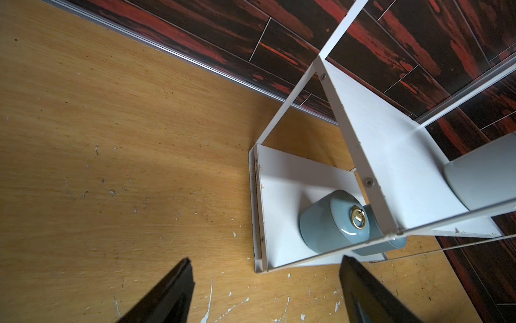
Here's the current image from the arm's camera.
<question>distance camera the blue canister at (334, 223)
In mm, please. Leave out the unit.</question>
<answer>235</answer>
<question>How far to the left or right of where the gripper is pointing is the blue canister at (334, 223)? In mm, please. Leave out the unit. Count right as positive.</question>
<answer>90</answer>
